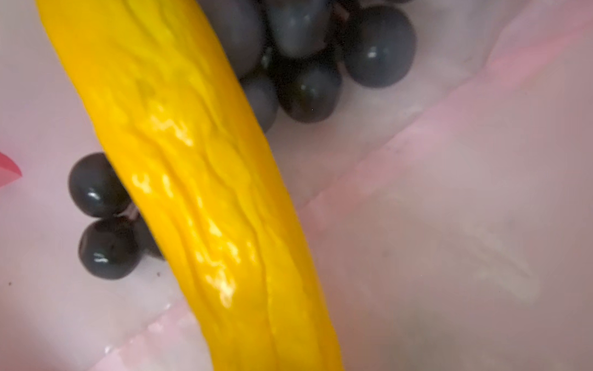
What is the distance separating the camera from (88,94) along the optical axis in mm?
66

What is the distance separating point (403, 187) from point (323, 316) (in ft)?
0.174

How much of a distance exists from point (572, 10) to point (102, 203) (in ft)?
0.461

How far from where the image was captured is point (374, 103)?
0.370ft

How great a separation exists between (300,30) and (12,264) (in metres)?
0.123

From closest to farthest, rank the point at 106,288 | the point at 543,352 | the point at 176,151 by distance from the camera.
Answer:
the point at 176,151, the point at 543,352, the point at 106,288

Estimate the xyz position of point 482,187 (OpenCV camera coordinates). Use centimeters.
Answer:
(5.2, 0.1, 10.6)

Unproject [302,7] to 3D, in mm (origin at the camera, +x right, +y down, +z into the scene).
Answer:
(1, -38, 90)

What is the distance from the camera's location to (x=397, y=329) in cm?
10.6

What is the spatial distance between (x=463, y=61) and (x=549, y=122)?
2.8 cm

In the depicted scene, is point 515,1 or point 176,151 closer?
point 176,151

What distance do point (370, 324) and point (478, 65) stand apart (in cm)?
7.6

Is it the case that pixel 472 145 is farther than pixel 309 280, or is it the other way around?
pixel 472 145

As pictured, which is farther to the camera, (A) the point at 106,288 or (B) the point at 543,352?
(A) the point at 106,288

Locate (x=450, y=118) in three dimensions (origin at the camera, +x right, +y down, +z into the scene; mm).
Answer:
(44, -17, 109)

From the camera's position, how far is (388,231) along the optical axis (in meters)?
0.109

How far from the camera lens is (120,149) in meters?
0.065

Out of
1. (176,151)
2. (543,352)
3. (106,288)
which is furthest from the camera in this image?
(106,288)

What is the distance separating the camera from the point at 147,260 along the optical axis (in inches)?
4.70

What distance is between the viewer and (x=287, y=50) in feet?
0.310

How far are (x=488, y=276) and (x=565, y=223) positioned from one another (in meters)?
0.024

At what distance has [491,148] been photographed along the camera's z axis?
0.349 feet

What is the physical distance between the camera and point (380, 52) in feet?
0.319
